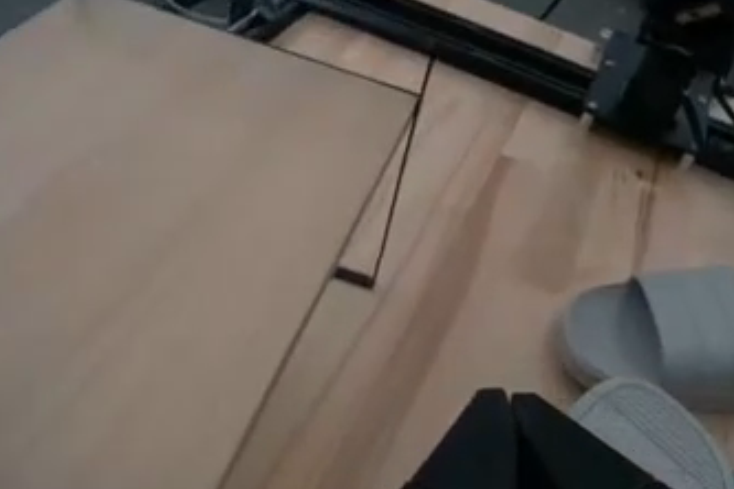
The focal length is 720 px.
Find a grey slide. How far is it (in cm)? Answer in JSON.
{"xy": [671, 327], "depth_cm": 46.4}
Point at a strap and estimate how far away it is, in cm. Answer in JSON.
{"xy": [715, 349], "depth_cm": 45.7}
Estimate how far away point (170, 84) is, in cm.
34.9
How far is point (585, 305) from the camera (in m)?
0.504
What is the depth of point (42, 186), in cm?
28.2
